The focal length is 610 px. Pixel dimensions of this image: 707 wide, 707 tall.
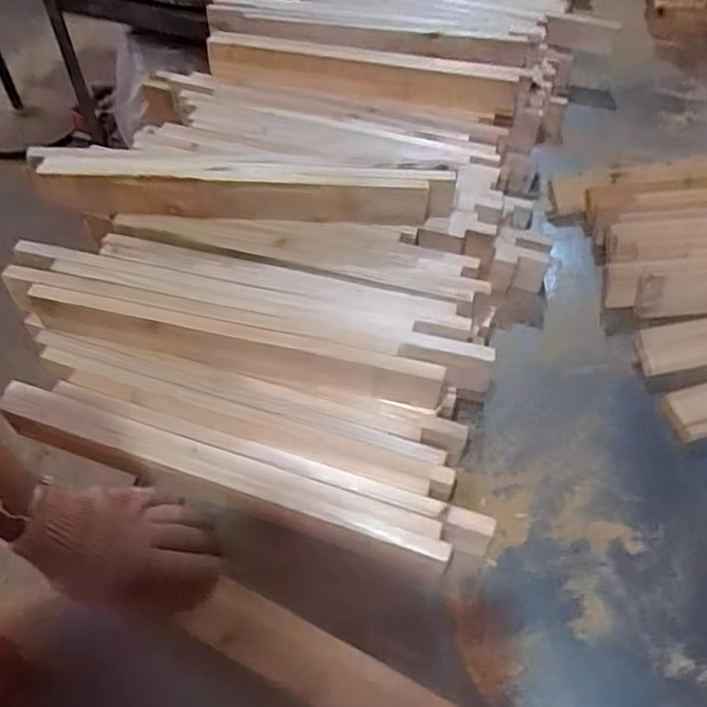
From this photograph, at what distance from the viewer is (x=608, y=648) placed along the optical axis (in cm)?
59.3

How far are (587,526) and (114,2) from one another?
1735mm

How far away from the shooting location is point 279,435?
2.167 feet

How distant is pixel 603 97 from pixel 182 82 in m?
0.82

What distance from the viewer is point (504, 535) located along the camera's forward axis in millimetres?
657

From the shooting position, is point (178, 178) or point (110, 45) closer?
point (178, 178)

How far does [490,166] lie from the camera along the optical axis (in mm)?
893

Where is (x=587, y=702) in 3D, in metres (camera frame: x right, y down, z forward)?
(0.215, 0.322, 0.564)

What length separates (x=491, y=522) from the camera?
23.86 inches

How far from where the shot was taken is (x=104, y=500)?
59.9cm

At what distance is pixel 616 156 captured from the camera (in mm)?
1061

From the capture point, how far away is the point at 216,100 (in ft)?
3.18

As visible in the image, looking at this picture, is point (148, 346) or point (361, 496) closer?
point (361, 496)

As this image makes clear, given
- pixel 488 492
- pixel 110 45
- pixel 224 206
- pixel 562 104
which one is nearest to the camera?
pixel 488 492

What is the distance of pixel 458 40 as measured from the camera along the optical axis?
996 millimetres

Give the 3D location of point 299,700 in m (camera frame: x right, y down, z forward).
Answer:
(-0.048, 0.309, 0.545)

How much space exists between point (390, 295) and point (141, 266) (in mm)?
298

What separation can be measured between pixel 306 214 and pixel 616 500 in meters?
0.50

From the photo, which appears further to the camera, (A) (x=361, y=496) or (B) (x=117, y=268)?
(B) (x=117, y=268)

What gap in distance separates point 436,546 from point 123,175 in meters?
0.56

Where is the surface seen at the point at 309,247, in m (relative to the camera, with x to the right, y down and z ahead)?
(-0.056, -0.134, 0.772)

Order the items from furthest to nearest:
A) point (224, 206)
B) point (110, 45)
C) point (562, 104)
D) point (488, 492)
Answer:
1. point (110, 45)
2. point (562, 104)
3. point (224, 206)
4. point (488, 492)

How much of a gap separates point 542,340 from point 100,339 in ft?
1.88
